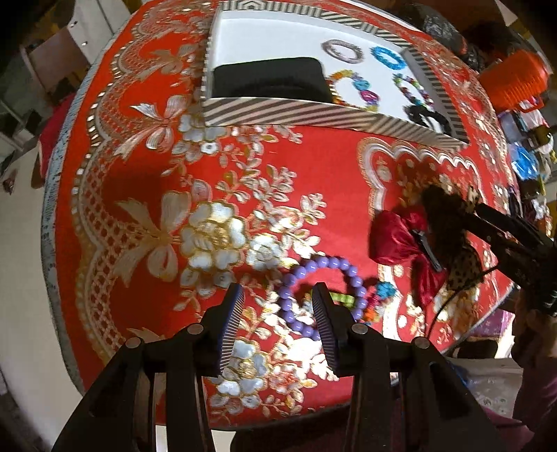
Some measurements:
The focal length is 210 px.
Along the viewing direction, how far away is point x=331, y=81? Give it in inches.

approximately 7.4 inches

What's the depth to the tray located at x=313, y=116? Give it in inches.

approximately 6.4 inches

From the camera's point of view, which is nearer: point x=339, y=183 or point x=203, y=202?

point x=203, y=202

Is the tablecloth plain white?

No, it is red with a gold and cream floral pattern.

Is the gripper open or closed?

The gripper is open.

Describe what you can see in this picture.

A black two-fingered gripper is over a table with a red and gold floral cloth, where there are beaded bracelets, a small red pouch and a white open box with striped edges holding more bracelets and a black item.

Is the gap between the camera and point x=289, y=151 smaller than 10 inches?

yes

